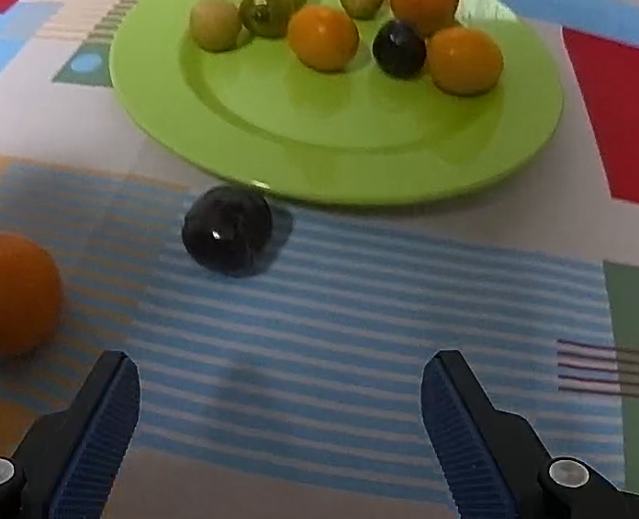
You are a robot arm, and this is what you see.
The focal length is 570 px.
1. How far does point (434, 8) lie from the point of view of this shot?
26.9 cm
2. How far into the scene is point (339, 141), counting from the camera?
23.2 cm
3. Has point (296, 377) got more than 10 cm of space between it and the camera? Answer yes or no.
yes
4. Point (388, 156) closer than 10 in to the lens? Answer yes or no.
yes
